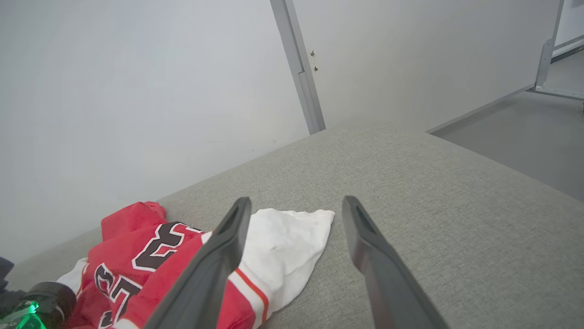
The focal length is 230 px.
what is distance of the pale wall at <136, 91> to the camera
Answer in inches. Digits only.
Answer:
18.6
How big is the depth gap between pixel <274, 162> and pixel <97, 265>, in inches? Digits only.
Answer:
6.9
Which of these two is further from the camera: pixel <460, 213>, pixel <430, 183>?
Answer:
pixel <430, 183>
Which is at a greater distance from the camera, the garment at <136, 238> or pixel <482, 55>?
Answer:
pixel <482, 55>
Where along the depth axis is pixel <43, 88>, counting from the camera, in inches? Digits only.
Answer:
16.2
Let me know the depth of pixel <330, 234>. Answer in inches. Digits only.
Answer:
9.0
